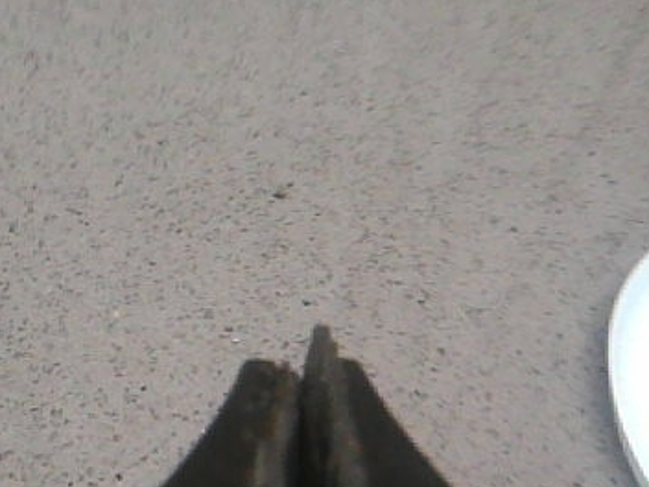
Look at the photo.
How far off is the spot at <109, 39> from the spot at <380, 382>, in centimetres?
about 21.8 centimetres
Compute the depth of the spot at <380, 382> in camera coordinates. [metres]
about 0.320 metres
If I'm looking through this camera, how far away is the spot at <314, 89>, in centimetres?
about 41.9 centimetres
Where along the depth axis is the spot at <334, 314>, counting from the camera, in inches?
about 13.2 inches
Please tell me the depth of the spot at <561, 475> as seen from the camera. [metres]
about 0.306 metres
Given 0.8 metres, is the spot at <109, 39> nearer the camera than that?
yes
